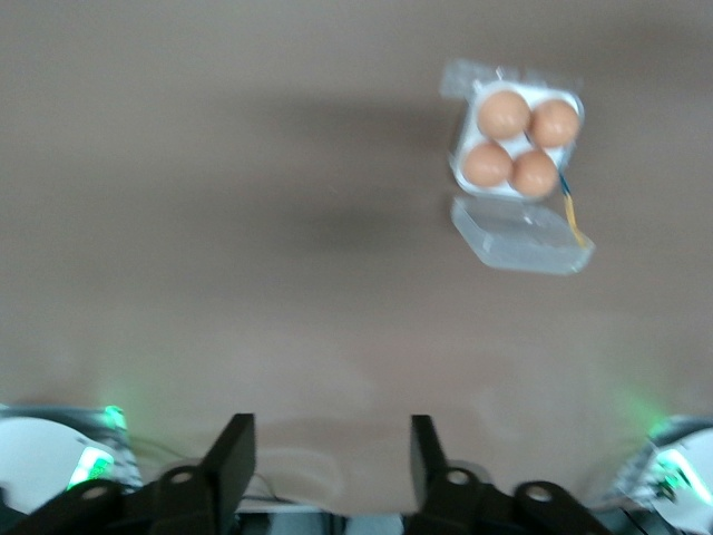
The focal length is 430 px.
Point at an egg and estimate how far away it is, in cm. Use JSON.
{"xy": [504, 114], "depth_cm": 35.3}
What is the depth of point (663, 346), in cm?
61.2
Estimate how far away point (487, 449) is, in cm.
72.7
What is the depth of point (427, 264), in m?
0.49
